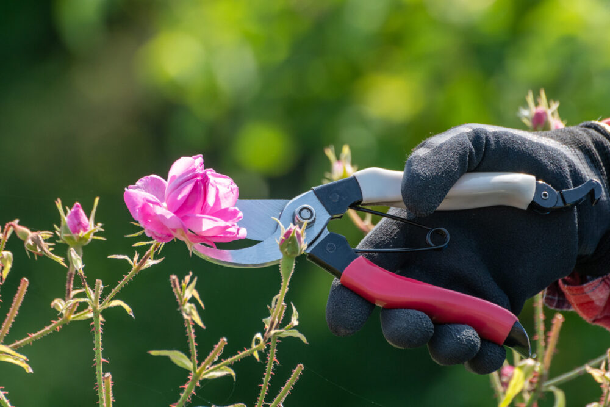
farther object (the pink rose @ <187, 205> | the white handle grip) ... The white handle grip.
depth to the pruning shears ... 485 millimeters.
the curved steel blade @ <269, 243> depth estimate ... 487 millimeters.
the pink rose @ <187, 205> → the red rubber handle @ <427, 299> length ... 133 millimeters.
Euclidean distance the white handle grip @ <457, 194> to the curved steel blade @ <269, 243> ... 106 millimeters.
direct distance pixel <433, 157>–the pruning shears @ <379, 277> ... 67 millimeters.
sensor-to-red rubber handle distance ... 484 millimeters.
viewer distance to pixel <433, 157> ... 485 millimeters.
